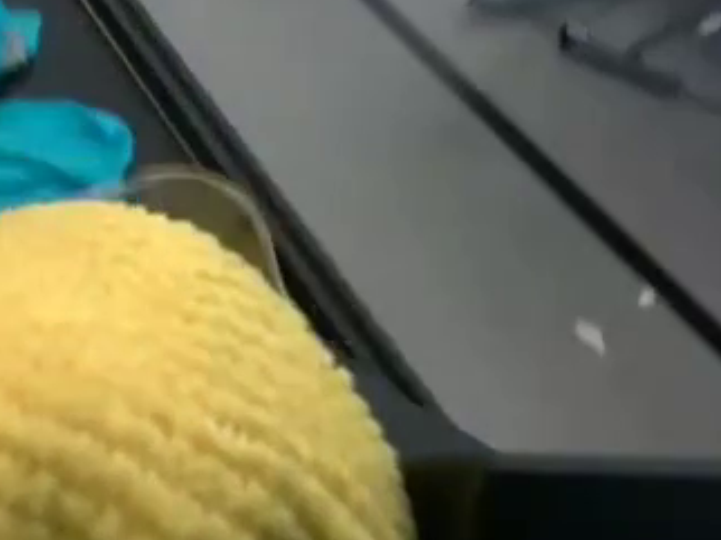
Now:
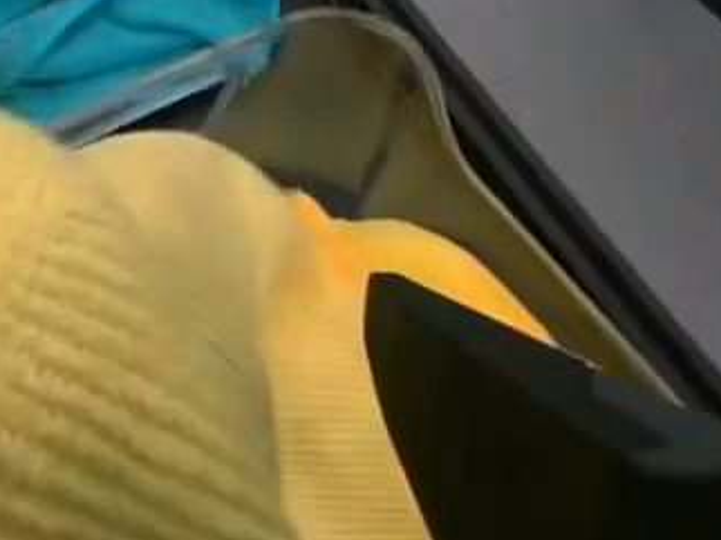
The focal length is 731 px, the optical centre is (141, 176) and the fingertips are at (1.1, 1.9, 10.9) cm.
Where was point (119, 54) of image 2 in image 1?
out of view
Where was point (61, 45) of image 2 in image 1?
out of view
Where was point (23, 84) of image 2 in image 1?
out of view
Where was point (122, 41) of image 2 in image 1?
out of view
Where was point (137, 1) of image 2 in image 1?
[2, 136]
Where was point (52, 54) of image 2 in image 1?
out of view
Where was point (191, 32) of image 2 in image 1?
[50, 166]
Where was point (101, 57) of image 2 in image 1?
out of view
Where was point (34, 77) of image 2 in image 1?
out of view
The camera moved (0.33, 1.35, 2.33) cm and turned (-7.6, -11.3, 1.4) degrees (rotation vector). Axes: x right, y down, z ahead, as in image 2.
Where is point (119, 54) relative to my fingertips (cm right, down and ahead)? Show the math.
In image 1: out of view, so can't triangulate
Depth ≈ 33.6 cm
Right of the camera = (x − centre x) × depth ÷ focal length = (119 − 141) × 33.6 ÷ 731 = -1.0 cm
Down from the camera = (y − centre y) × depth ÷ focal length = (54 − 176) × 33.6 ÷ 731 = -5.6 cm
Offset = (right, down, depth) − fingertips = (-1.0, -5.6, 33.6) − (1.1, 1.9, 10.9) = (-2.1, -7.5, 22.7) cm
Between the fingers? no
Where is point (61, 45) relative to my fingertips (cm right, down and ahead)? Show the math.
In image 1: out of view, so can't triangulate
Depth ≈ 33.2 cm
Right of the camera = (x − centre x) × depth ÷ focal length = (61 − 141) × 33.2 ÷ 731 = -3.6 cm
Down from the camera = (y − centre y) × depth ÷ focal length = (45 − 176) × 33.2 ÷ 731 = -5.9 cm
Offset = (right, down, depth) − fingertips = (-3.6, -5.9, 33.2) − (1.1, 1.9, 10.9) = (-4.7, -7.8, 22.3) cm
Between the fingers? no
